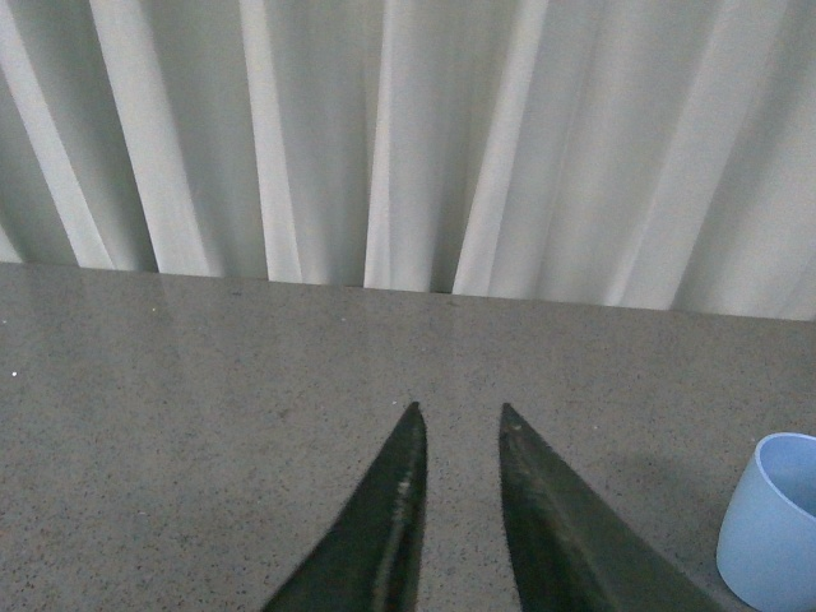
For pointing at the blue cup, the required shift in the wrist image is down.
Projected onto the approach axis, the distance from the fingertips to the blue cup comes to 11.0 cm.
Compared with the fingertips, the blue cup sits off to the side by 20.2 cm right.
